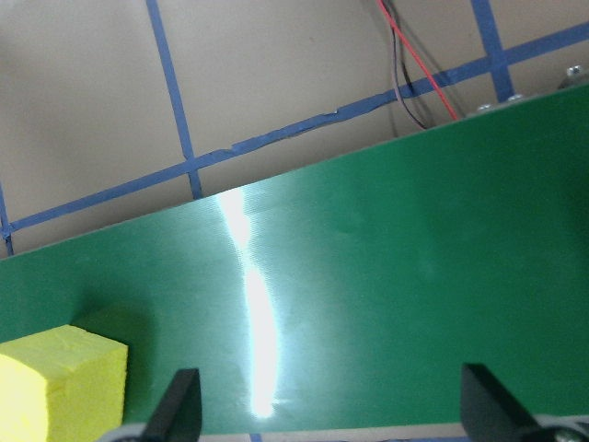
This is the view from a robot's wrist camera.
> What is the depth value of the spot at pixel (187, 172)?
Roughly 36.1 centimeters.
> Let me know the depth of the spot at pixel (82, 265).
Roughly 31.4 centimeters.
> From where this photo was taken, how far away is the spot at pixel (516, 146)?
Roughly 20.5 centimeters.
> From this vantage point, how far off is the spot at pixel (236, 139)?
Roughly 34.2 centimeters.
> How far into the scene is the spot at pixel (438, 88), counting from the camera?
Roughly 27.5 centimeters.
